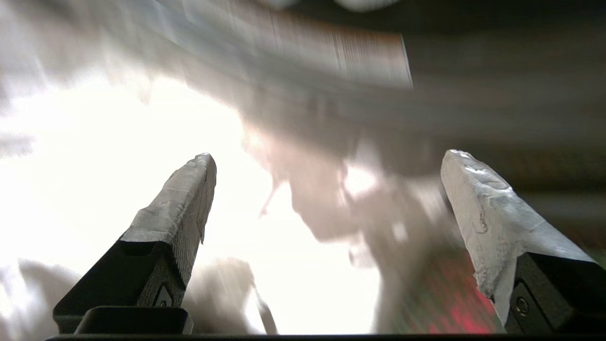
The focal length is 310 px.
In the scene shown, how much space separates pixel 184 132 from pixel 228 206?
0.168 m

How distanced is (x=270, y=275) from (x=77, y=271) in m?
0.364

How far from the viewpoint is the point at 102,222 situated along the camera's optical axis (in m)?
0.578

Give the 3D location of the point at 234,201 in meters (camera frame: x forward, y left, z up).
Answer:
(0.595, 0.131, -0.061)

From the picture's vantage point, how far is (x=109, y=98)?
0.591 meters

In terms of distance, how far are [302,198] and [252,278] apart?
0.599 ft

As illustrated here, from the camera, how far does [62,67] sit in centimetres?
58.8

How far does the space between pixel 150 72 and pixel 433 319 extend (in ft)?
2.171

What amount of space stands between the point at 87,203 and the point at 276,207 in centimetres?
35.9

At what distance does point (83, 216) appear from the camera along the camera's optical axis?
1.893 ft

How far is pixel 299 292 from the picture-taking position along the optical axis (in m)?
0.593

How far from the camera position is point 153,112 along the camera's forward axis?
0.595 meters

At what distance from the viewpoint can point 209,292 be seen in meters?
0.583

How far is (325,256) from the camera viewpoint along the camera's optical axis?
60.0cm

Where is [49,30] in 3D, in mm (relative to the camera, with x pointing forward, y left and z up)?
(589, 489, 273)

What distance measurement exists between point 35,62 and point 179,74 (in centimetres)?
27.2

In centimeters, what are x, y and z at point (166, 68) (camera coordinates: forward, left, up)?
(60.0, 26.5, 20.1)

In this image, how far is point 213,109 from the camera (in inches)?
23.72
